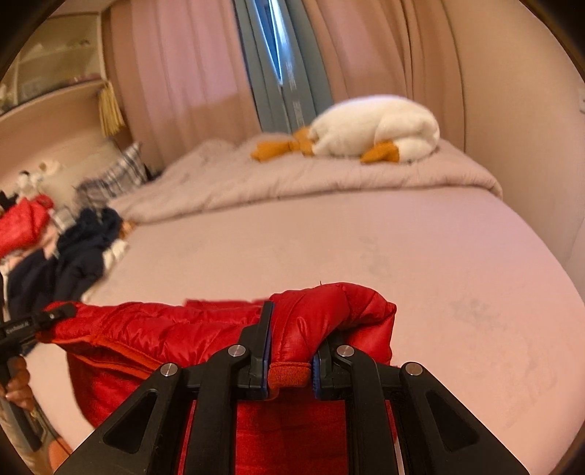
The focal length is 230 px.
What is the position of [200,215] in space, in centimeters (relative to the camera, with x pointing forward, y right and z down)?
(74.0, -31.9, -12.8)

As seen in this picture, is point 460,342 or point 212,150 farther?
point 212,150

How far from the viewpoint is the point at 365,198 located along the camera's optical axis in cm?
58.7

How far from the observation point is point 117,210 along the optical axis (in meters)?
0.790

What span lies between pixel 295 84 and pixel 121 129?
1.259 metres

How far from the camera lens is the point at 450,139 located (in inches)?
40.38

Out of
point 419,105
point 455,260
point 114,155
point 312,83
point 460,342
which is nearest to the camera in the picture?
point 460,342

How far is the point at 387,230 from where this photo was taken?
18.04 inches

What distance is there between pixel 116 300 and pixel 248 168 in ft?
2.247

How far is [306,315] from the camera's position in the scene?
89 mm

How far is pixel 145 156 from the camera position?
134.7 centimetres

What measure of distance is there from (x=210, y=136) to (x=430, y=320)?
153.8 cm

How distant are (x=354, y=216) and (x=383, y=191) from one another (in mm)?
165

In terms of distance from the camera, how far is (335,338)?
3.56 inches

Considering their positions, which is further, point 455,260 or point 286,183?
point 286,183

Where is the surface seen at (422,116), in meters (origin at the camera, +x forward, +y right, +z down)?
(0.545, 0.421, -0.437)

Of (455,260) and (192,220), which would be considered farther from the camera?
(192,220)

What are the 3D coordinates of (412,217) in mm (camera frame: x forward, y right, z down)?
(475, 284, -80)

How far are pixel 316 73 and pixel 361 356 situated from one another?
53.63 inches

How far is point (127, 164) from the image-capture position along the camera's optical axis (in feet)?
3.315

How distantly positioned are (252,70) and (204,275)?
1.200 metres

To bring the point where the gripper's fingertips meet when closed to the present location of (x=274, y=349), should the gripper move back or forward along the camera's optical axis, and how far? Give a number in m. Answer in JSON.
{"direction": "back", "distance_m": 0.050}

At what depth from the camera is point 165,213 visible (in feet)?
2.501

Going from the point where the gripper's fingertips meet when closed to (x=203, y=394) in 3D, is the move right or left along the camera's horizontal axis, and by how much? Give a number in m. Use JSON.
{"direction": "left", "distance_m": 0.028}

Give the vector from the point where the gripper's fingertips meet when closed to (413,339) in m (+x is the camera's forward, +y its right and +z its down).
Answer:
(0.124, 0.161, 0.080)

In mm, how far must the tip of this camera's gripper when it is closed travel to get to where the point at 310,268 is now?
285

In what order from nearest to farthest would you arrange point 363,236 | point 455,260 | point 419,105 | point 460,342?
point 460,342, point 455,260, point 363,236, point 419,105
